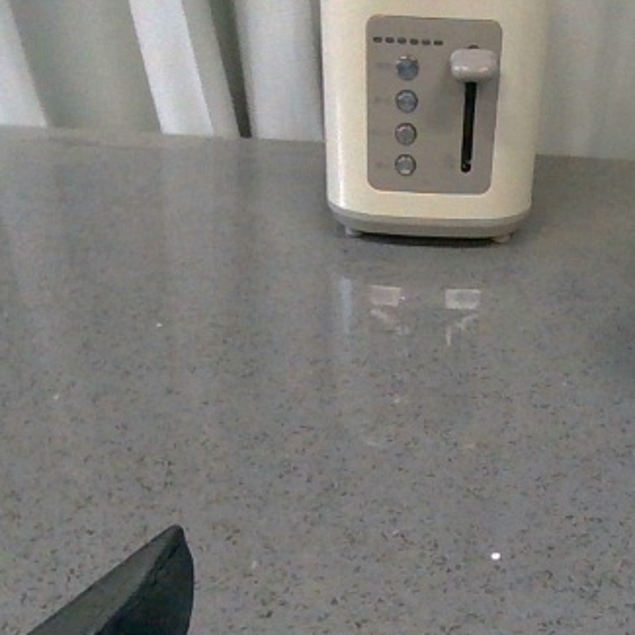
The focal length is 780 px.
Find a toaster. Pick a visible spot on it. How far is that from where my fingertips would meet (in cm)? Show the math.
Where the fingertips would meet: at (505, 556), depth ≈ 10.2 cm
Toaster: at (434, 28), depth ≈ 49.5 cm
Ahead = object depth - fingertip depth = 49.5 - 10.2 = 39.3 cm
Right of the fingertips ≈ -1.0 cm
Down from the fingertips ≈ -25.4 cm
Total distance = sqrt(ahead^2 + right^2 + down^2) = sqrt(39.3^2 + (-1.0)^2 + (-25.4)^2) = 46.8 cm
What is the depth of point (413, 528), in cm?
32.4
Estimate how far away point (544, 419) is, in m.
0.396
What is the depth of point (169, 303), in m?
0.488
